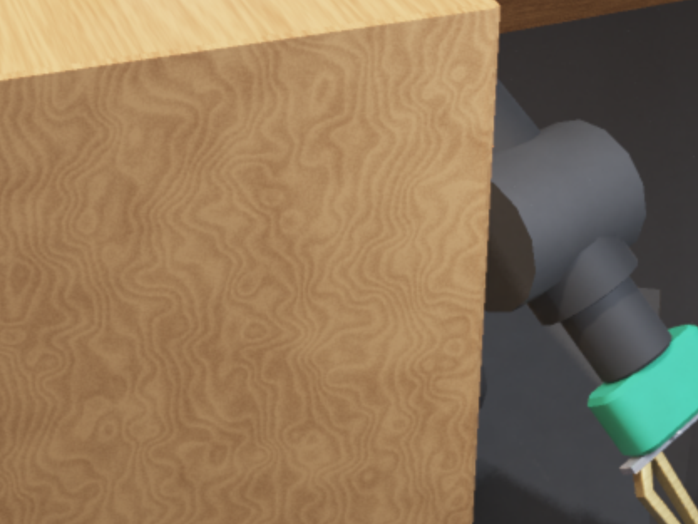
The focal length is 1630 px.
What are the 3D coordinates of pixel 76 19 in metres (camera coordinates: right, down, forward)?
(-0.126, -0.113, 0.746)

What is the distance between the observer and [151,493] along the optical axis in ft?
2.721

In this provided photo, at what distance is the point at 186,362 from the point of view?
0.796 metres

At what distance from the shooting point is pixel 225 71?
72.3 centimetres

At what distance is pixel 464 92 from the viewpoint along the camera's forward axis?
771 mm

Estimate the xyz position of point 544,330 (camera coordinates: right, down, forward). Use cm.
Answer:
(20.8, 7.3, 177.0)

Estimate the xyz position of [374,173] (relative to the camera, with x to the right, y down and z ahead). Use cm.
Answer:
(1.2, -4.2, 77.7)

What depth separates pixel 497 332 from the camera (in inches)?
69.54

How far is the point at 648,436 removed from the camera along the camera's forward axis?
1.181 m

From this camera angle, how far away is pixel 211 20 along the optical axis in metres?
0.744

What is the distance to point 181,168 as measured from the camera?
0.740m

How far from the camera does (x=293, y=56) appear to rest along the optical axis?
731mm
